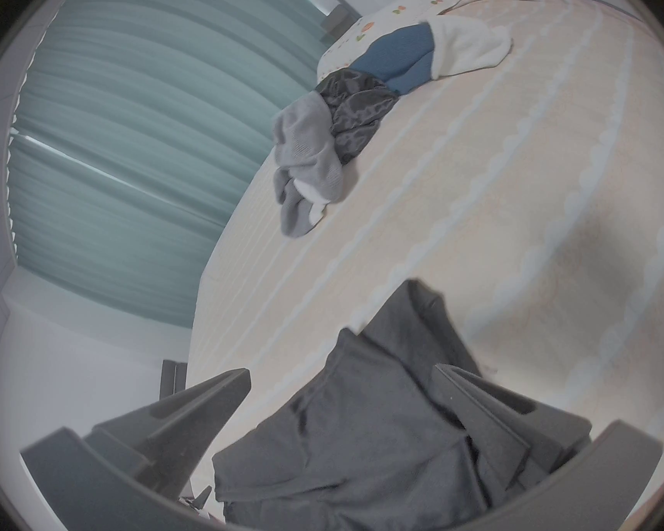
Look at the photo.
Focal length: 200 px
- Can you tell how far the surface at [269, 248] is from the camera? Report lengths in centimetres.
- I'd say 45.2 centimetres.
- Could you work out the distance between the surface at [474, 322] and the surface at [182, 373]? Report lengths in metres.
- I'd say 2.727 metres.
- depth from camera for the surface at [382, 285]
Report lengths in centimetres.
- The depth is 19.1 centimetres.
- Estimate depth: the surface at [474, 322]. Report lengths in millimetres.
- Close to 120 millimetres.
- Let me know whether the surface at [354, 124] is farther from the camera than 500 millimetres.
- No
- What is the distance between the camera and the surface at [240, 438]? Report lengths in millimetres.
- The depth is 302 millimetres.
